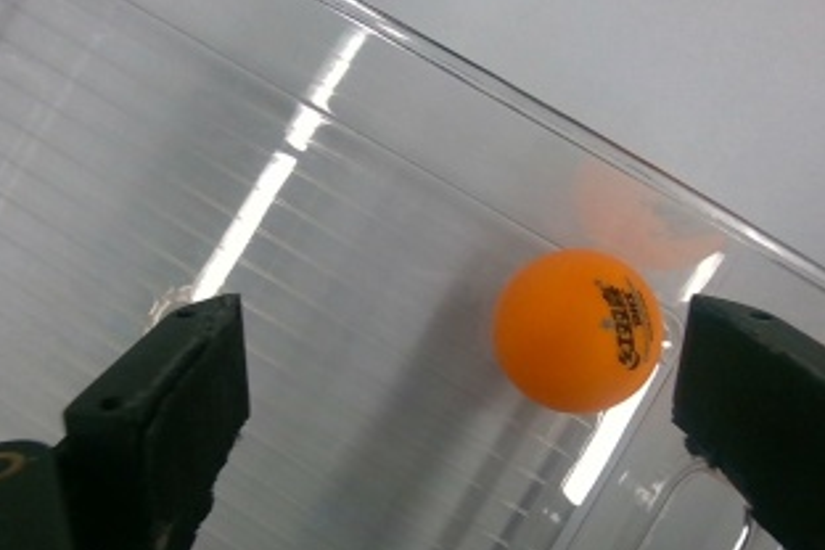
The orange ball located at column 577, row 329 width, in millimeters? Roughly 41 mm.
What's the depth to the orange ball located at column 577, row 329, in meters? Roughly 0.137 m.
